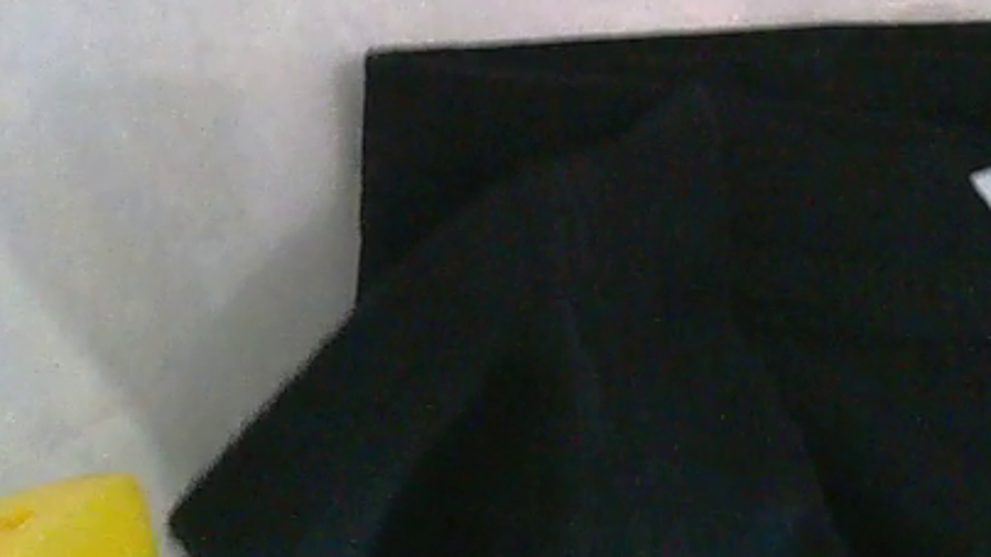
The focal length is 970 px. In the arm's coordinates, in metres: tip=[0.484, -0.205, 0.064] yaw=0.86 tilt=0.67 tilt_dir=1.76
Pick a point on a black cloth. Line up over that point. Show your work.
Black cloth: pixel (658, 440)
Spot straight below the gripper: (527, 493)
Error right in the image ≈ 0.016 m
Error up in the image ≈ 0.004 m
Image right, in the arm's axes = (cos(yaw), sin(yaw)) = (cos(0.86), sin(0.86)) = (0.652, 0.758)
Image up, in the arm's axes = (-sin(yaw), cos(yaw)) = (-0.758, 0.652)
Move = error right · image right + error up · image up = 0.016 · (0.652, 0.758) + 0.004 · (-0.758, 0.652) = (0.007, 0.015) m
Target = tip + move = (0.484, -0.205) + (0.007, 0.015) = (0.491, -0.190) m
Length of the move = √(0.007² + 0.015²) = 0.017 m
Lined up before moving (within 0.02 m)? 0.017 < 0.02, so yes
